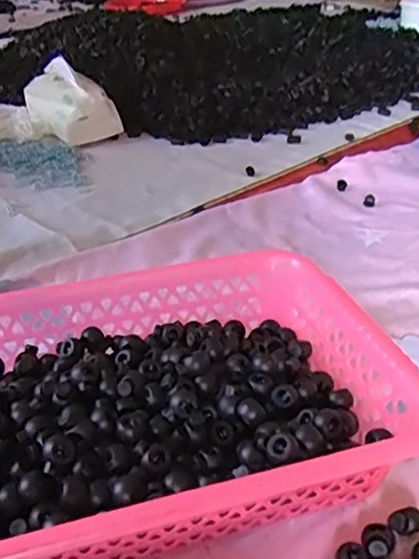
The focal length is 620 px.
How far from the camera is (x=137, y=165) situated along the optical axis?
0.820 meters

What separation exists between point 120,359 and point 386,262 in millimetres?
315

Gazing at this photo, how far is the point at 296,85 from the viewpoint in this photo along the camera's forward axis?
38.87 inches

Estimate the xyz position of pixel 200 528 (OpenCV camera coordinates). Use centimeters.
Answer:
(-0.5, 13.4, 33.4)

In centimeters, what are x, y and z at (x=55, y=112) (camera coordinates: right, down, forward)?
(-21.9, -23.8, 86.3)

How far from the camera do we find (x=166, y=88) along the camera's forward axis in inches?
36.95

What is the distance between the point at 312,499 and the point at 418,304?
26.4cm

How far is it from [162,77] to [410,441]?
2.534 feet

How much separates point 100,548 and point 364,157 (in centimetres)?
61.5

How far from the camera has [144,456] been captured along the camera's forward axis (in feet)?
1.136

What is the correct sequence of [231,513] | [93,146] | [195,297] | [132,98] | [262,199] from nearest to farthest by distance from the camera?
[231,513]
[195,297]
[262,199]
[93,146]
[132,98]

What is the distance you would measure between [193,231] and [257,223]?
72 millimetres

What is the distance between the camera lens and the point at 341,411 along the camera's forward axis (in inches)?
15.41

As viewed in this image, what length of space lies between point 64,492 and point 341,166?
1.900ft

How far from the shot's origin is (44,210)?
2.312 feet

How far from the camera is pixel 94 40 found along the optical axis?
1084 millimetres

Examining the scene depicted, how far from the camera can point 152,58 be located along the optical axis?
99.4 cm

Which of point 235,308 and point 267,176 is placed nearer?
point 235,308

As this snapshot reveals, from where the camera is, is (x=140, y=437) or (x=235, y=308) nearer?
(x=140, y=437)

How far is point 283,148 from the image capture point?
34.49 inches

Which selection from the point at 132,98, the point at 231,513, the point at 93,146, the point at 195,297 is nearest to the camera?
the point at 231,513

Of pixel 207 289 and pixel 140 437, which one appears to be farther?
pixel 207 289

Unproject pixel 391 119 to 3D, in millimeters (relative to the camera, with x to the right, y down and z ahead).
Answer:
(284, -253, 992)
